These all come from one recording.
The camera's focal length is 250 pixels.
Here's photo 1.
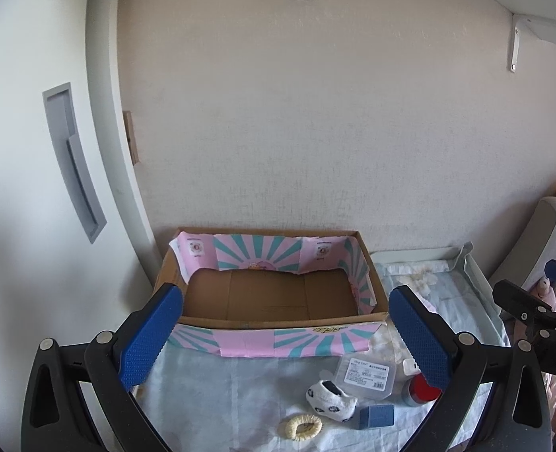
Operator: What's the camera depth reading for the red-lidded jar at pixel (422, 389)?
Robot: ~9.7 in
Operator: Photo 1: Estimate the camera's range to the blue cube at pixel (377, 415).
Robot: ~9.2 in
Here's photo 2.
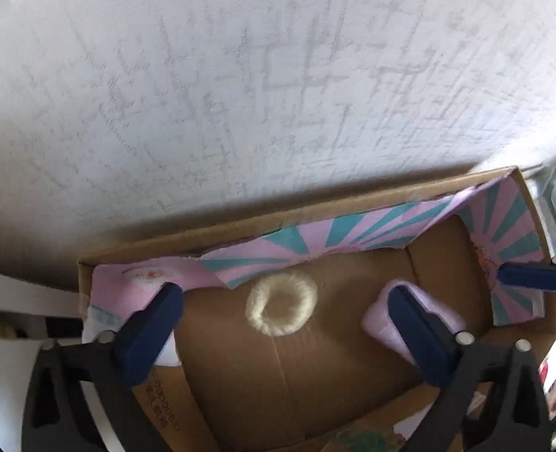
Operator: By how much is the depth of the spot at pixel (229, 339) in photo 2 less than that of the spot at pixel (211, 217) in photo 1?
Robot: 8.9 in
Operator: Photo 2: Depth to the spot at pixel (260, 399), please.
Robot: ~5.9 in
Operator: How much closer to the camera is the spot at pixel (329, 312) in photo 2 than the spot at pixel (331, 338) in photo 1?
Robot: 5.1 in
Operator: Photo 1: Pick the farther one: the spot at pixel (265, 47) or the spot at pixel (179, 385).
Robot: the spot at pixel (179, 385)
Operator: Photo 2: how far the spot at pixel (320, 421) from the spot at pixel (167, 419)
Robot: ~4.6 in
